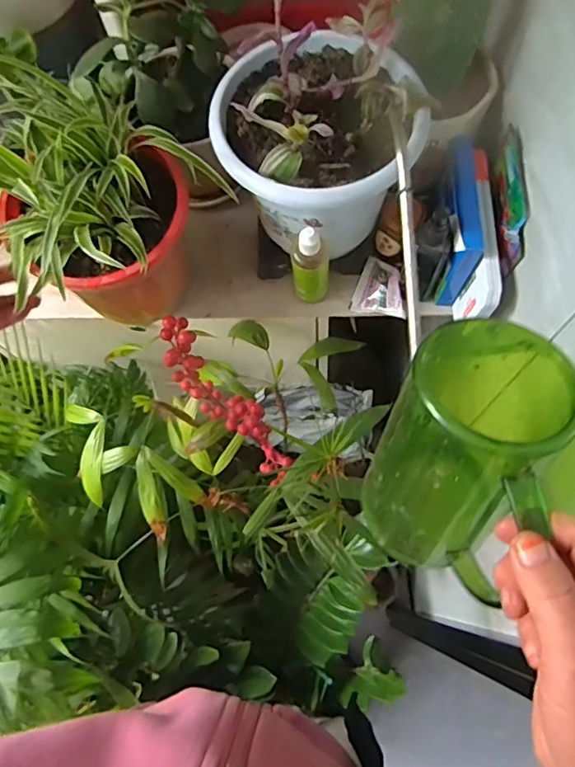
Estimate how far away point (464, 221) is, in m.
0.549
